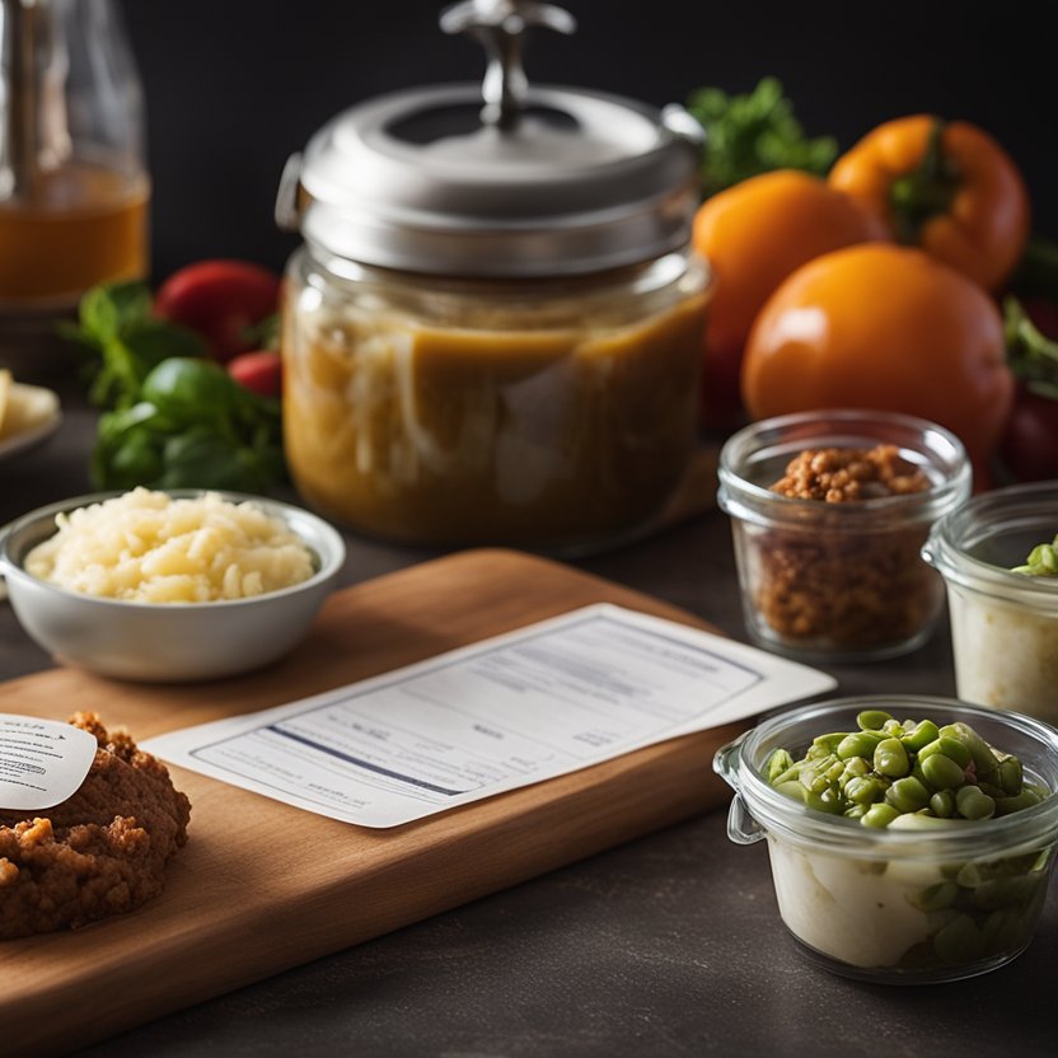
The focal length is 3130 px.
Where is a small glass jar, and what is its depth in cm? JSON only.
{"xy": [491, 398], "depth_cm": 104.6}
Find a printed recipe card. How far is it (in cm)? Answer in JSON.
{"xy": [492, 715], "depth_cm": 93.6}
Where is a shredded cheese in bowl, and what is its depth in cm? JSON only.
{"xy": [172, 551], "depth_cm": 95.5}
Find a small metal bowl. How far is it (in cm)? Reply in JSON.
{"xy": [163, 622], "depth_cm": 94.5}
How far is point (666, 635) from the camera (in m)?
0.986
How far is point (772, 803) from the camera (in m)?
0.816
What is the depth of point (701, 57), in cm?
135.0
